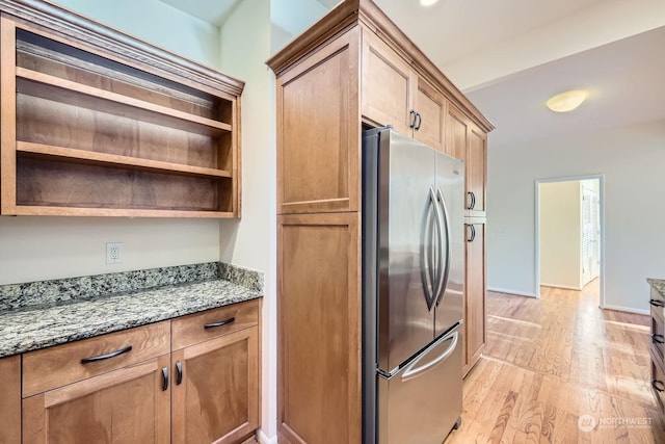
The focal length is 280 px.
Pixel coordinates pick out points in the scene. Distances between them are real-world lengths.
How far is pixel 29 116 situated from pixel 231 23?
1.31 m

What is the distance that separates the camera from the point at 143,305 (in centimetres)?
142

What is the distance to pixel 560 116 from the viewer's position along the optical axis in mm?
3752

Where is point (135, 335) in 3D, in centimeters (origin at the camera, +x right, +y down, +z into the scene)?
(-87, 50, 123)

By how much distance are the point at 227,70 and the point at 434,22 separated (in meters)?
1.61

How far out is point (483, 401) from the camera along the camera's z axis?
206cm

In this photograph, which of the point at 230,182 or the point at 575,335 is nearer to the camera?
the point at 230,182

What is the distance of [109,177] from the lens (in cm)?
162

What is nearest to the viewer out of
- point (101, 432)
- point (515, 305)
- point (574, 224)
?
point (101, 432)

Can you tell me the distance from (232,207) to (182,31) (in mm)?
1263

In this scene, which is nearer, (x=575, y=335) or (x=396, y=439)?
(x=396, y=439)

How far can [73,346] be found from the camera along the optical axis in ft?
3.59

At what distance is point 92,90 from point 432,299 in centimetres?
202

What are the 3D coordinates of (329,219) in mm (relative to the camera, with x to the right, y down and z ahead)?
(-12, -10, 1321)

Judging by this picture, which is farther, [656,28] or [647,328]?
[647,328]

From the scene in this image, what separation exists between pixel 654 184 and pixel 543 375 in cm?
339

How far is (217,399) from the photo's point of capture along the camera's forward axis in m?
1.50

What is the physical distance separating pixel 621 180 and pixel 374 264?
487 centimetres

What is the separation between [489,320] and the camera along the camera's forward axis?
370 cm

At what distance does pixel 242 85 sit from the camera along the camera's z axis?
1.84 m

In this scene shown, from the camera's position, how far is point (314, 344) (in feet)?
4.61

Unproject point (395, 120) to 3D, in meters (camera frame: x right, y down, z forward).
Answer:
(0.32, -0.52, 1.42)

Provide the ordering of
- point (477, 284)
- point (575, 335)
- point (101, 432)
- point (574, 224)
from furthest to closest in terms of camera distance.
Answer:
point (574, 224) > point (575, 335) > point (477, 284) > point (101, 432)
